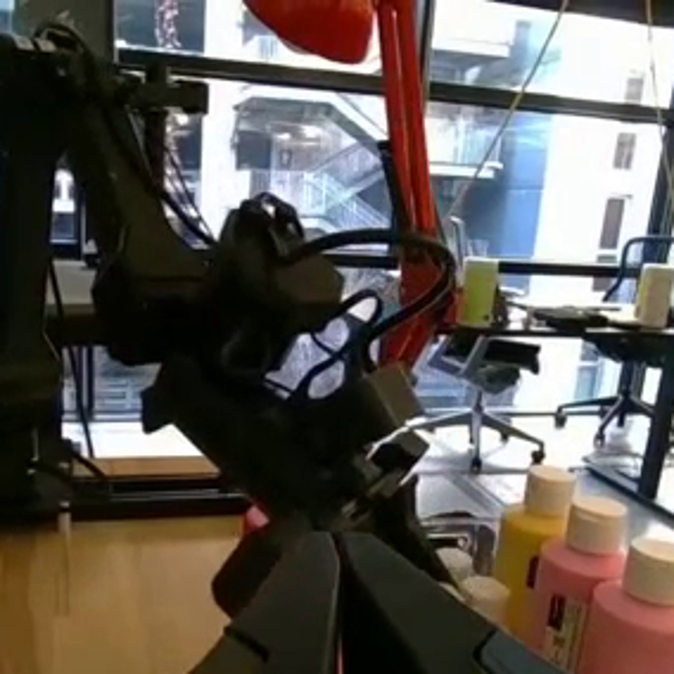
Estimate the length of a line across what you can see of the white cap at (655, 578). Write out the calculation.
True size ≈ 2.8 cm
Opposite edges: (650, 601), (665, 541)
Size in pixels = sqrt((665 - 650)^2 + (601 - 541)^2) = 62 px
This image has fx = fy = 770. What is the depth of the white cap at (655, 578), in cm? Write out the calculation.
Depth = focal length * true size / size in pixels = 770 * 2.8 / 62 = 34.8 cm
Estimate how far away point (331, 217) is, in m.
3.55
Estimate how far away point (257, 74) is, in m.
3.32
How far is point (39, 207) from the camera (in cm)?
60.9
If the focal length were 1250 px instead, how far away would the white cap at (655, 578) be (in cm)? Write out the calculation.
Depth = focal length * true size / size in pixels = 1250 * 2.8 / 62 = 56.5 cm
